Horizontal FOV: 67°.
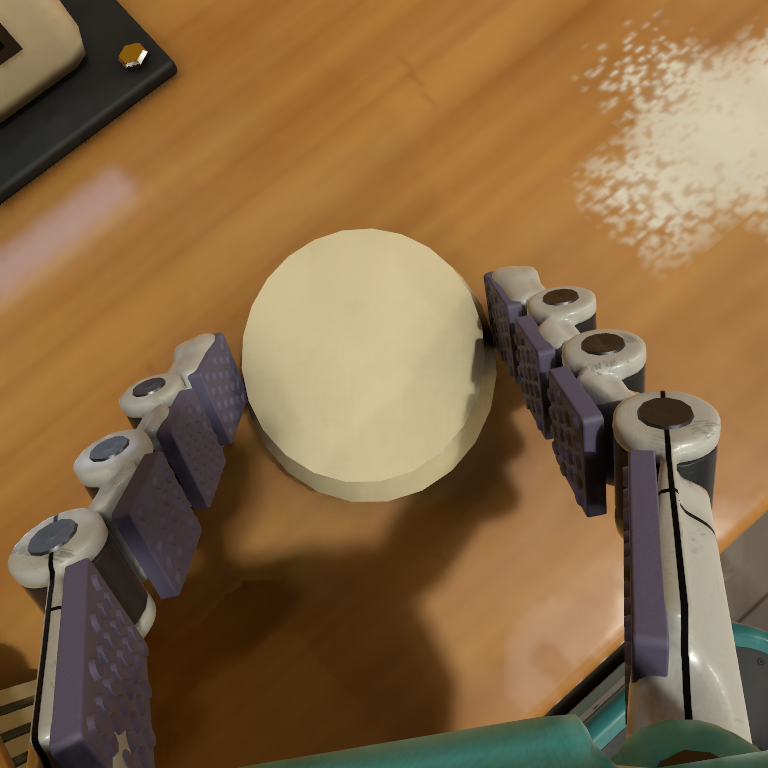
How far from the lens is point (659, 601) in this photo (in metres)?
0.064

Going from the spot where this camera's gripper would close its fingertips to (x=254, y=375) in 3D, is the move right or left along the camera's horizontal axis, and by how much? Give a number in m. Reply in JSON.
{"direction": "left", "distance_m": 0.029}

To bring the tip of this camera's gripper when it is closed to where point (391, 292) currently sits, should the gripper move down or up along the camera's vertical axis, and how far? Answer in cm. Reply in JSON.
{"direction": "up", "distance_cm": 1.9}

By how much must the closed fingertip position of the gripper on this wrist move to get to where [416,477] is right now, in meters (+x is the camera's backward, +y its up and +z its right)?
(0.002, -0.029, 0.014)

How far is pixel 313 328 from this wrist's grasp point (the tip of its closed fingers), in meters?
0.017

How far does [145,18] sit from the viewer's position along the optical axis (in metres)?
0.238

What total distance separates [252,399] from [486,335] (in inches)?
2.55

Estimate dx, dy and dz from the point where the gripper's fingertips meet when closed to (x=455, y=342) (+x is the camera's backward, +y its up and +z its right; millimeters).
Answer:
(-1, 6, 24)

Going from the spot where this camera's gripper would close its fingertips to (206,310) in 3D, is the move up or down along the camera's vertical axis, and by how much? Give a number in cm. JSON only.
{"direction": "up", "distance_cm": 2.0}

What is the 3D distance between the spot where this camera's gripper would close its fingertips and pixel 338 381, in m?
0.007

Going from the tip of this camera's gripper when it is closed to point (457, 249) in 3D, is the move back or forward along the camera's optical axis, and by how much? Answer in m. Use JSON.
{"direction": "forward", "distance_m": 0.042}

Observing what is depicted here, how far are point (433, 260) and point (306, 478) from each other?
6.8 centimetres

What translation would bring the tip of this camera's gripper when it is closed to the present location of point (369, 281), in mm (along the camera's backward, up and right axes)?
(-7, 23, 2)

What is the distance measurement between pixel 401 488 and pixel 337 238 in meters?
0.072

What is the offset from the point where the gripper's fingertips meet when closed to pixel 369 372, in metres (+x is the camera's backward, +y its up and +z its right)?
(0.000, -0.002, 0.002)

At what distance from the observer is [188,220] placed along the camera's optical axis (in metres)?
0.209

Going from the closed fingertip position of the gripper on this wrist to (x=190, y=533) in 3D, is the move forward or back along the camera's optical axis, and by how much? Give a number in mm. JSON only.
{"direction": "back", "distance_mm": 31}

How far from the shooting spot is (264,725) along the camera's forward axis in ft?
0.524

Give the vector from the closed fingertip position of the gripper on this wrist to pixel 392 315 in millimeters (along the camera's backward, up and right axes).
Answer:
(-3, 13, 8)

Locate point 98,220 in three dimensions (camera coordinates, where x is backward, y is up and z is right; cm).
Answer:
(-21.4, 6.0, -10.5)
